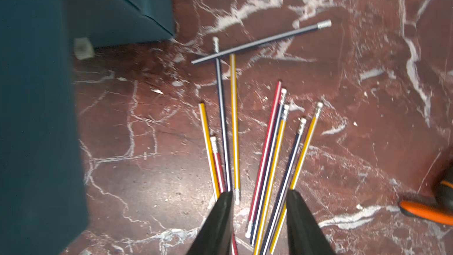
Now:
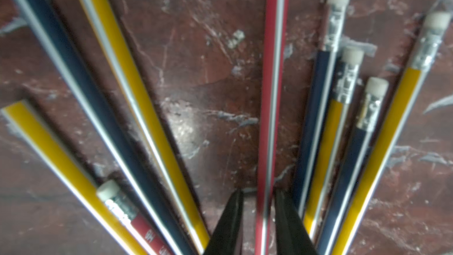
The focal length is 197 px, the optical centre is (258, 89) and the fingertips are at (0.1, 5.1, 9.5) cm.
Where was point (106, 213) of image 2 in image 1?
[209, 147]
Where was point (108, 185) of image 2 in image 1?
[214, 136]
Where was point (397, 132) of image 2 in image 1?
[309, 139]
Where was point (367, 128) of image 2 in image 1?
[299, 132]
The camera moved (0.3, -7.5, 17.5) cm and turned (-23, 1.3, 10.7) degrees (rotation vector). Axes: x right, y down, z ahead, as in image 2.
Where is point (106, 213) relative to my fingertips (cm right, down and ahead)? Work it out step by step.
In image 1: (209, 147)
Lens distortion: small
Without the rotation = (209, 147) rotated by (23, -1.3, -10.7) degrees = (210, 75)
Shift in y = 75 - 213 = -138 px
Pixels from centre = 75 - 89 = -14 px
Depth = (focal length * move down - pixels from centre * move ahead) / shift = (197 * (-7.5) - (-14) * 17.5) / (-138) = (-1477.5 - (-245)) / (-138) = -1232.5 / (-138) = 8.9 cm
Right of the camera: about -6.9 cm
Down from the camera: about 5.2 cm
Offset = (right, down, depth) - fingertips = (-6.9, 5.2, 8.9) - (0.1, 5.1, 9.5) = (-7.0, 0.1, -0.6) cm
Between the fingers? no
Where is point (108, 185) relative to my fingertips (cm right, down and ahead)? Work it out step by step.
In image 1: (214, 136)
Lens distortion: small
Without the rotation = (214, 136) rotated by (23, -1.3, -10.7) degrees = (212, 64)
Shift in y = 64 - 185 = -121 px
Pixels from centre = 64 - 89 = -25 px
Depth = (focal length * move down - pixels from centre * move ahead) / shift = (197 * (-7.5) - (-25) * 17.5) / (-121) = (-1477.5 - (-437.5)) / (-121) = -1040 / (-121) = 8.6 cm
Right of the camera: about -6.6 cm
Down from the camera: about 3.9 cm
Offset = (right, down, depth) - fingertips = (-6.6, 3.9, 8.6) - (0.1, 5.1, 9.5) = (-6.7, -1.2, -0.9) cm
Between the fingers? no
